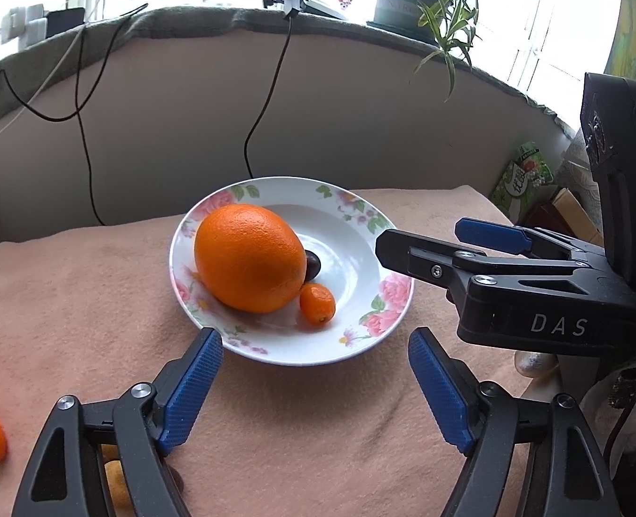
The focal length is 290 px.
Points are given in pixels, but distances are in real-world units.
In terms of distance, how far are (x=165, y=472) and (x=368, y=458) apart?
0.438ft

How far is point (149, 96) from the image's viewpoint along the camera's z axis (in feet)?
0.862

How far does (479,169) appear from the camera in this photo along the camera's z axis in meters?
0.620

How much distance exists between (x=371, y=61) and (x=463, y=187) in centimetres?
23.9

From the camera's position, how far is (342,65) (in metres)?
0.334

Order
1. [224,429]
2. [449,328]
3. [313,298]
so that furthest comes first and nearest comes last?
[449,328], [313,298], [224,429]

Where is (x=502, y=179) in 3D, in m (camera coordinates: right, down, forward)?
(0.522, -0.221, 0.675)

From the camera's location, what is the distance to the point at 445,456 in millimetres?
140

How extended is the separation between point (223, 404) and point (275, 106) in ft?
1.144

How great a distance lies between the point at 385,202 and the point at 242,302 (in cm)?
21.9

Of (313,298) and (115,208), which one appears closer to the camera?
(313,298)

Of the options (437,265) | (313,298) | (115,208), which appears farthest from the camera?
(115,208)

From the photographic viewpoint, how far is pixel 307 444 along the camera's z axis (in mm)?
142

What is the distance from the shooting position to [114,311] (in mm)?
170

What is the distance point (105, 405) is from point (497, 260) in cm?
13.6

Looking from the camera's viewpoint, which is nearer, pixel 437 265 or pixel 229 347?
pixel 437 265

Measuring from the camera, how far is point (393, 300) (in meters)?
0.193

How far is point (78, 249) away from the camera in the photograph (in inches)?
7.67

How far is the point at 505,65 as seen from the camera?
4.119ft

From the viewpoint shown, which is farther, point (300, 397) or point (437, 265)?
point (300, 397)

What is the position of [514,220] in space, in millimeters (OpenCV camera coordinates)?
(550, -105, 668)

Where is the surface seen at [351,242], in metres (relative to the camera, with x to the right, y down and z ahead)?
(0.029, -0.013, 0.246)

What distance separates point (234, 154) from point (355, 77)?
8.09 inches
